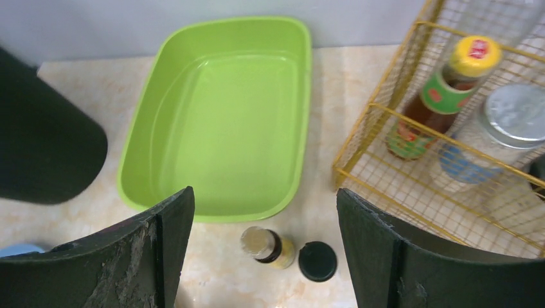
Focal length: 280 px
Given the white-lidded jar at (502, 131) and the black-lidded jar at (267, 246), which one is farther from the end-effector's fingertips?
a: the white-lidded jar
b: the black-lidded jar
Answer:
a
Which object is more distant from the gripper's fingertips, the yellow-capped sauce bottle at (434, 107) or the lime-green plastic tub at (216, 139)?
a: the yellow-capped sauce bottle
b: the lime-green plastic tub
Answer:
b
